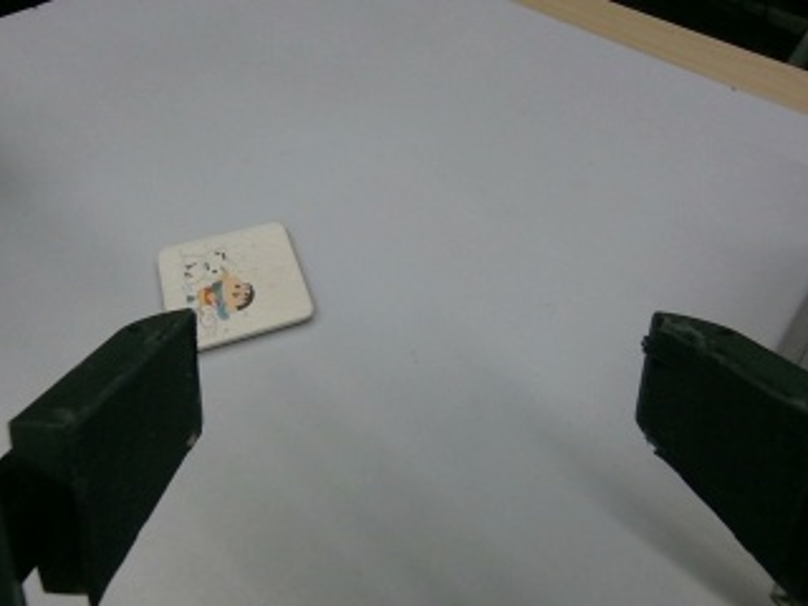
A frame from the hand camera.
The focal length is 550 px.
The square card is roughly 5.8 centimeters across.
The estimated depth of the square card from the camera is 23.2 centimeters.
